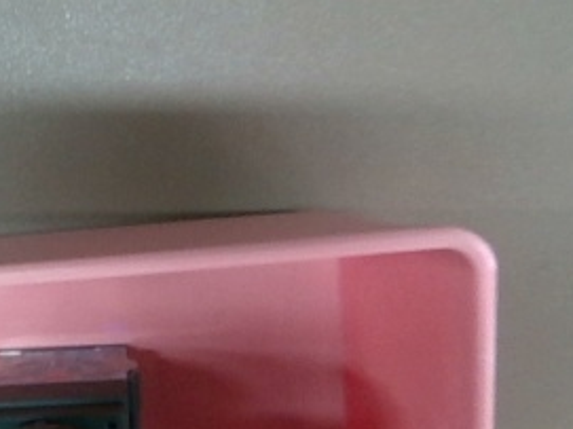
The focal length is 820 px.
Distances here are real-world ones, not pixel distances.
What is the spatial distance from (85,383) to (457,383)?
6.9 cm

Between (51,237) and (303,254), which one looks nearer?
(303,254)

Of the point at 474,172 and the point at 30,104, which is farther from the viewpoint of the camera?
the point at 474,172

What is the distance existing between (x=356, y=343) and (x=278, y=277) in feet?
0.078

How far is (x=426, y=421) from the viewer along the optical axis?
163 millimetres

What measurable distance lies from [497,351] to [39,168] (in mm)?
122

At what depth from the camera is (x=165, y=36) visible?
18.5 centimetres

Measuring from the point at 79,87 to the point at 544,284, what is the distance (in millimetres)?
124

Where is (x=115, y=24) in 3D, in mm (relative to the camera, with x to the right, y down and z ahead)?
(-39, -43, 182)

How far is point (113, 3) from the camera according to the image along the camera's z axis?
0.181 m

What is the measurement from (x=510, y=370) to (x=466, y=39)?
8.4cm

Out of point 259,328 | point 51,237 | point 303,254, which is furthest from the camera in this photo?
point 259,328

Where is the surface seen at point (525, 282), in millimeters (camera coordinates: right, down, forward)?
(59, 17, 211)

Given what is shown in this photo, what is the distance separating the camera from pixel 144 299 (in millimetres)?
189

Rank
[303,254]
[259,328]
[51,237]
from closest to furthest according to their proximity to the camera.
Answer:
[303,254] < [51,237] < [259,328]

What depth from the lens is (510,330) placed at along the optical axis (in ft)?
0.696

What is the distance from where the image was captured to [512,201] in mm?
207

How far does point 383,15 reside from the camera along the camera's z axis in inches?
7.64

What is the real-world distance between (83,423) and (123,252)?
0.102 feet

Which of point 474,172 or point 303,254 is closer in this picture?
point 303,254

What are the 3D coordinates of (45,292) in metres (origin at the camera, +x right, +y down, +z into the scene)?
(-0.055, 0.018, 0.182)

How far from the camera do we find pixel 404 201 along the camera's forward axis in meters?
0.201

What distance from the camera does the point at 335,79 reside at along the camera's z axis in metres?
0.194
